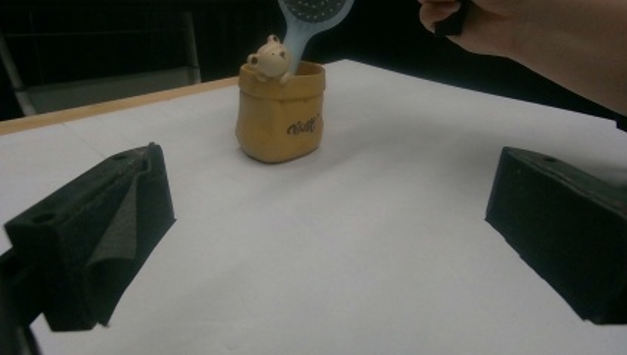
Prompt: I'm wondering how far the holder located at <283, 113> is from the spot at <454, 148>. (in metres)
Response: The holder located at <283, 113> lies at a distance from the spot at <454, 148> of about 0.252 metres.

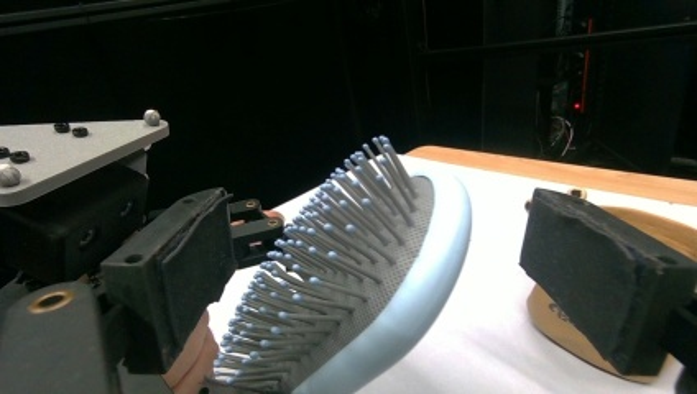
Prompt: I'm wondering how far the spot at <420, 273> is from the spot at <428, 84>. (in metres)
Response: The spot at <420, 273> lies at a distance from the spot at <428, 84> of about 1.480 metres.

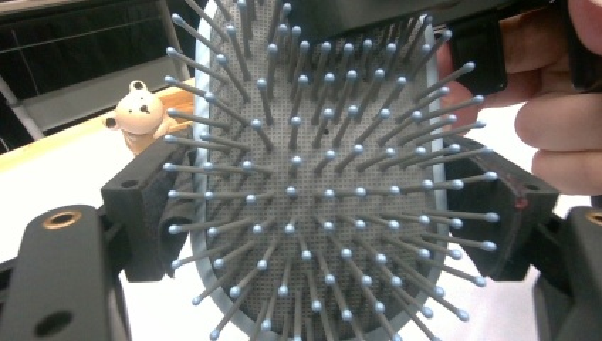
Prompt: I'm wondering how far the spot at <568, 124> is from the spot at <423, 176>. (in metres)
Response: The spot at <568, 124> lies at a distance from the spot at <423, 176> of about 0.065 metres.

